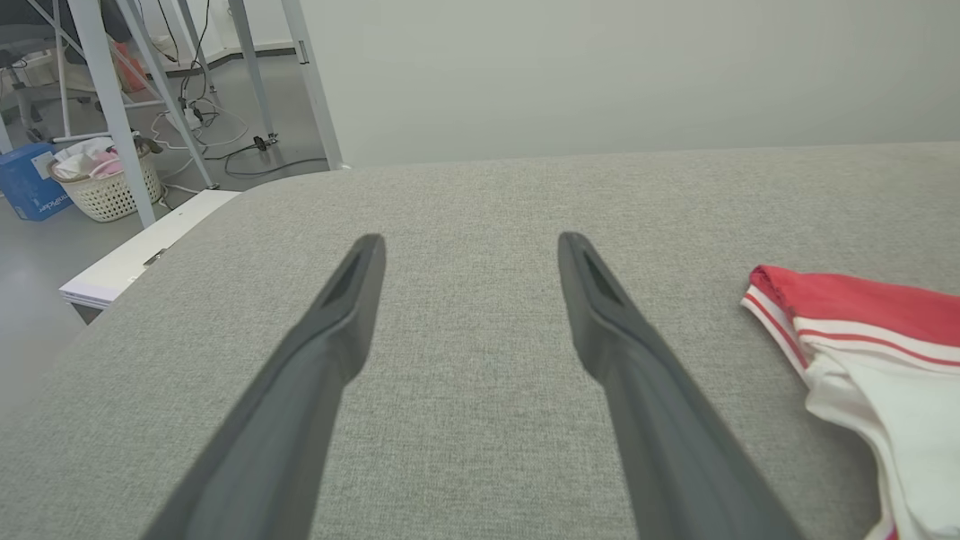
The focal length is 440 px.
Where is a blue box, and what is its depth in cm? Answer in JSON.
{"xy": [37, 197], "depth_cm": 131.6}
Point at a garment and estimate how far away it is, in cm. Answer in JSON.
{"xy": [906, 354], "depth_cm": 19.4}
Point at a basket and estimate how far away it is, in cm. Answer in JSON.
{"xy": [100, 195], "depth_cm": 120.4}
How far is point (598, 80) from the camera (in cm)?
62.8
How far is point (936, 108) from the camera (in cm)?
56.6
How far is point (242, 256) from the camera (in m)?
0.370
